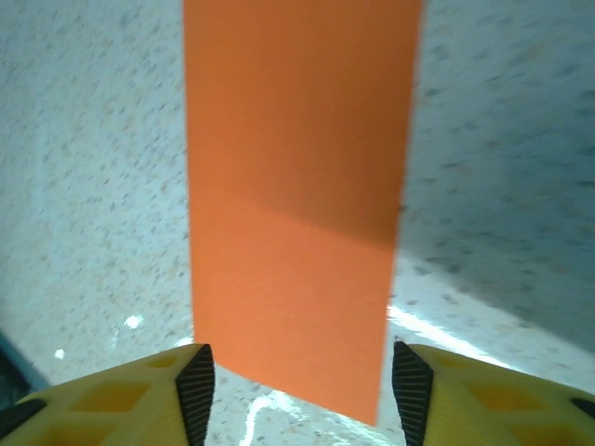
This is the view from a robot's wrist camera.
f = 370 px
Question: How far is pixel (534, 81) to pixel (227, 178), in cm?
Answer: 11.0 centimeters

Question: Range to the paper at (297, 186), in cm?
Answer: 13.5 centimeters

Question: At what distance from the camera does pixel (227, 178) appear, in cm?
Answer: 15.3 centimeters

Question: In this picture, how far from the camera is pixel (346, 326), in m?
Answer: 0.136 meters

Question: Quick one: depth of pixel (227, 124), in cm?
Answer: 14.8 centimeters

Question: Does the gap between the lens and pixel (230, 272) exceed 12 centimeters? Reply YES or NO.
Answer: YES

